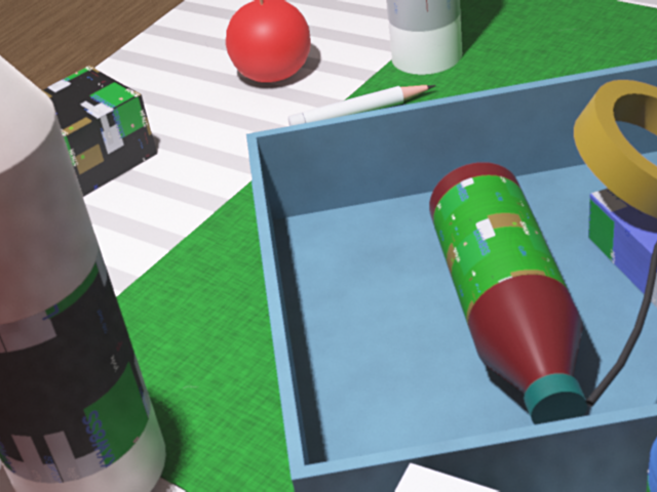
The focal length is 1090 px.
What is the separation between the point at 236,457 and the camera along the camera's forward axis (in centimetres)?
62.3

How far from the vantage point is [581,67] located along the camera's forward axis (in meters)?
0.895

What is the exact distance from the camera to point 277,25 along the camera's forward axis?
898 millimetres

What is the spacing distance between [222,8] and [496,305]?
1.838 feet

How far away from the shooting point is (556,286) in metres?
0.616

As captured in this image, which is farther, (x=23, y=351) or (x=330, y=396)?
(x=330, y=396)

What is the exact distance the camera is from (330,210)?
0.785 metres

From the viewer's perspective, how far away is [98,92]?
85.0cm

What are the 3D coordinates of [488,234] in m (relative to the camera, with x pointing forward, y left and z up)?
(0.650, -0.094, 0.007)

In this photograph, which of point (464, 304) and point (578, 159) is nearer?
point (464, 304)

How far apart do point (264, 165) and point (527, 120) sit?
0.184 metres

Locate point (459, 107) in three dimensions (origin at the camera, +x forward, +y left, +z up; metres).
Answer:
(0.745, -0.089, 0.094)

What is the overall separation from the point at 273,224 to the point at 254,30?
20.2cm

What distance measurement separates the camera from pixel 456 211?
0.679 m

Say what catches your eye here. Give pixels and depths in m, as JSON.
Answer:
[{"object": "marker", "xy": [359, 105], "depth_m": 0.872}, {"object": "bottle", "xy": [510, 288], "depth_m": 0.611}]

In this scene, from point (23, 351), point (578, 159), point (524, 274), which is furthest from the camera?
point (578, 159)

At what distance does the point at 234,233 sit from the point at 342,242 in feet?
0.269

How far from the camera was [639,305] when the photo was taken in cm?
67.4
